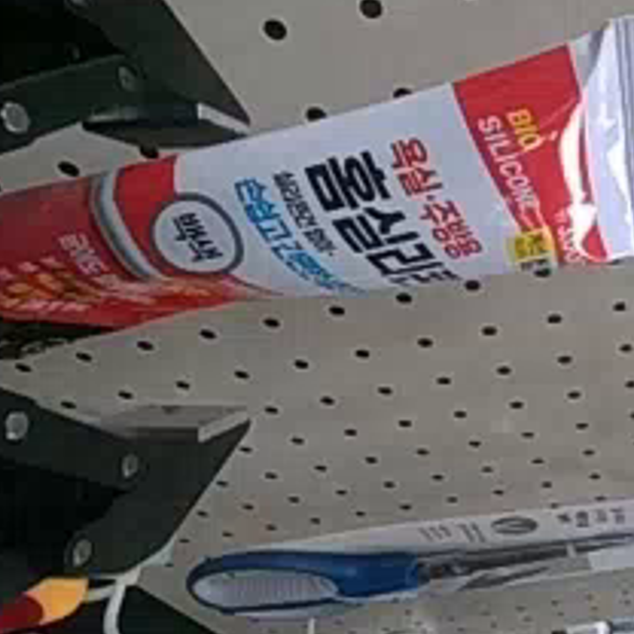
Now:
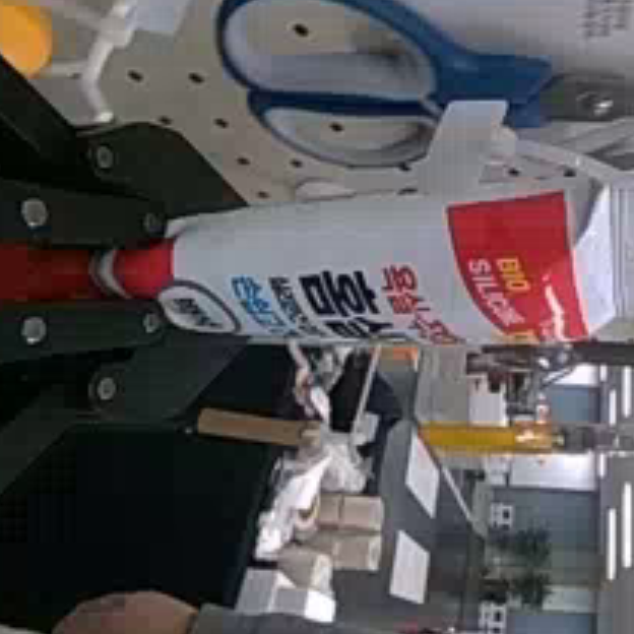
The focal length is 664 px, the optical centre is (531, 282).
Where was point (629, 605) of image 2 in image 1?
out of view
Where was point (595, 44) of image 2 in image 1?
[438, 542]
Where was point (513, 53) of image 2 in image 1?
[387, 553]
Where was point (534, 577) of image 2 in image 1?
out of view
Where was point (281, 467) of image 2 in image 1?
out of view
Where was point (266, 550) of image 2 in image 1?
out of view
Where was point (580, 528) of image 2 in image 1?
out of view
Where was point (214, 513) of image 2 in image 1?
out of view
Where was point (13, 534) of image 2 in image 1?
out of view
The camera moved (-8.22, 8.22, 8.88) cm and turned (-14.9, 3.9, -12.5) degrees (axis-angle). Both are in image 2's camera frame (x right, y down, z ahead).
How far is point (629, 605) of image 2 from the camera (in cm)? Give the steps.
In image 1: out of view, so can't triangulate
Depth ~ 429.9 cm
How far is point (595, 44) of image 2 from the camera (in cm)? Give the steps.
In image 1: (438, 542)
Lens distortion: small
With the camera's turn undone = (438, 542) rotated by (14.9, -3.9, 12.5) degrees = (365, 332)
Shift in y = 332 - 44 = 288 px
Pixels from centre = 332 - 282 = 50 px
Depth = (focal length * move down - pixels from centre * move ahead) / shift = (664 * 8.22 - 50 * 8.88) / 288 = (5458.08 - 444) / 288 = 5014.08 / 288 = 17.4 cm
